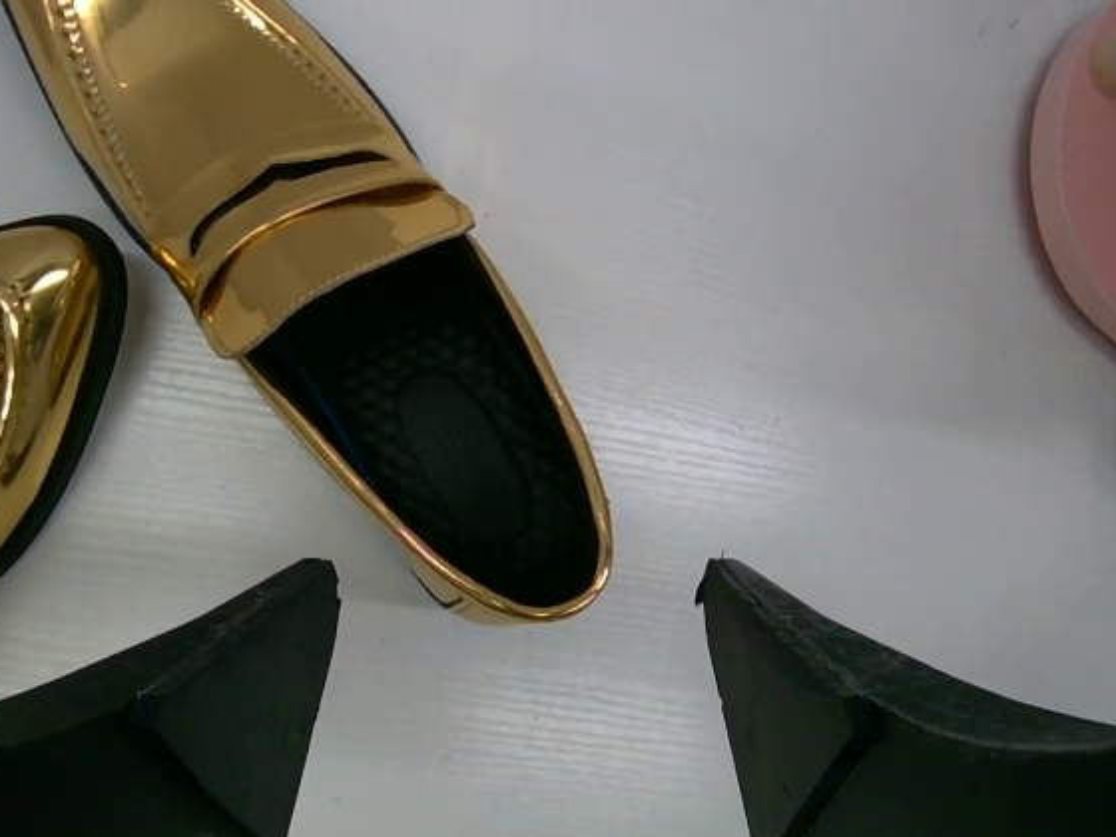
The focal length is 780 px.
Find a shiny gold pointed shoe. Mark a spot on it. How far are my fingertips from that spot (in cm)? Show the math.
Where the fingertips would meet: pixel (519, 574), depth ≈ 14.9 cm
Shiny gold pointed shoe: pixel (14, 309), depth ≈ 21.8 cm
Ahead = object depth − fingertip depth = 21.8 − 14.9 = 6.9 cm
Right of the fingertips ≈ -14.5 cm
Down from the fingertips ≈ -6.7 cm
Straight-line distance = √(ahead² + right² + down²) = √(6.9² + (-14.5)² + (-6.7)²) = 17.4 cm
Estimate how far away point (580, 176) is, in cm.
30.9
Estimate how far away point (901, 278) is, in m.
0.35
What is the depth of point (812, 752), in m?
0.09
